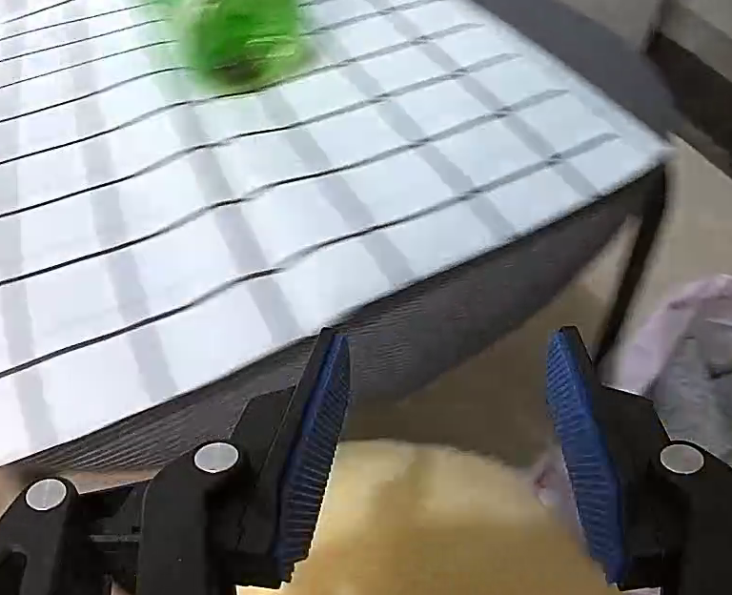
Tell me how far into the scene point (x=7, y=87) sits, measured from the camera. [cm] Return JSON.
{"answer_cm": 28.8}
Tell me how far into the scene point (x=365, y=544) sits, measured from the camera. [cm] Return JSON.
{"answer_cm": 18.8}
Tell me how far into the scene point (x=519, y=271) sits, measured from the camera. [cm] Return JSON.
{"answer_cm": 22.8}
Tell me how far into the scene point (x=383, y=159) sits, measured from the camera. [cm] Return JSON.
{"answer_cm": 25.1}
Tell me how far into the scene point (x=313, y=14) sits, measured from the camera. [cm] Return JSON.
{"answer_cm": 33.3}
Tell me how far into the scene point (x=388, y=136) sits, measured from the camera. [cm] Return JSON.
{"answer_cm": 26.1}
